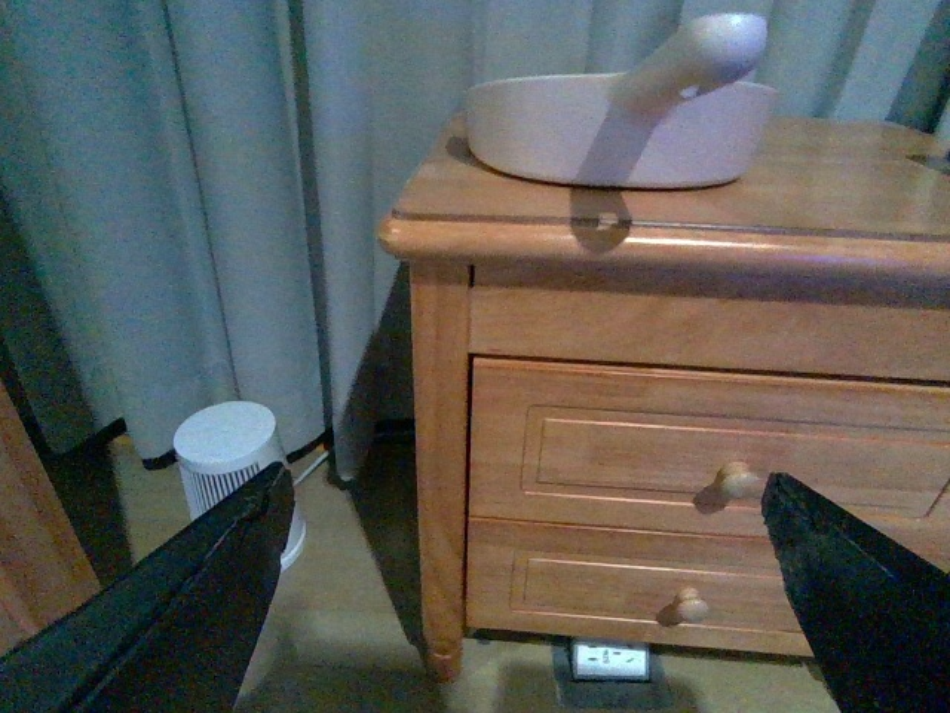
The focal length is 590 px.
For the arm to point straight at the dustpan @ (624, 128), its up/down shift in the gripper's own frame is 0.017 m up.
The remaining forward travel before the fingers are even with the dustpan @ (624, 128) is 0.287 m.
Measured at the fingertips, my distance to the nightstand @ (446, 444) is 0.304 m.
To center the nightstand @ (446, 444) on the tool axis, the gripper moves 0.028 m left and 0.179 m down.
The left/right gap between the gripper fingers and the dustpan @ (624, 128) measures 0.078 m right.
